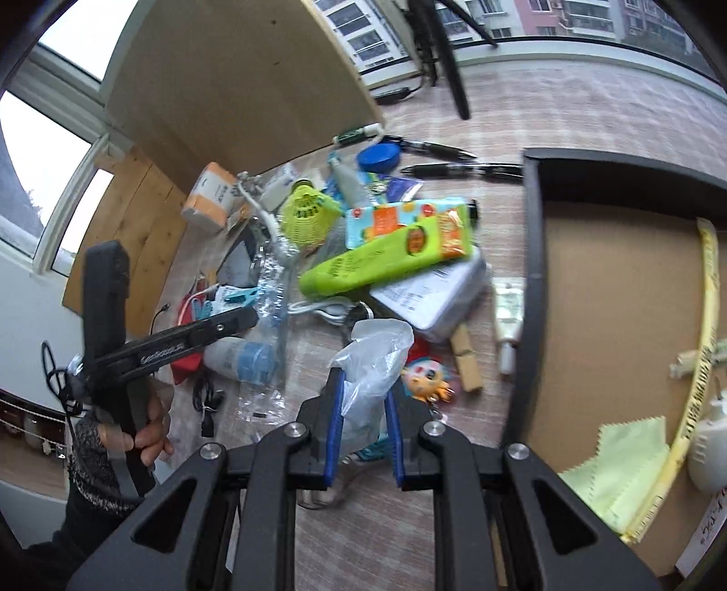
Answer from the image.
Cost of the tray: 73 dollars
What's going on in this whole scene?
A table with a checked cloth is covered in a jumble of small items, including pens, cables, a bottle and a bright green packet, with a dark-edged tray on the right. A black gripper is holding some thin translucent plastic in the middle, and a person's hand grips a black device on the left. Windows at the edges look out onto buildings.
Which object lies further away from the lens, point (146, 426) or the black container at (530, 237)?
Point (146, 426)
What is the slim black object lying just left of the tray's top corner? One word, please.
Pen
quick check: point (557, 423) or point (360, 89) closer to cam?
Point (557, 423)
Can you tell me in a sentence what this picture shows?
A black gripper with blue-lined fingertips holds a crumpled piece of translucent plastic over a cluttered table.
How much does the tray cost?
The tray costs 73 dollars.
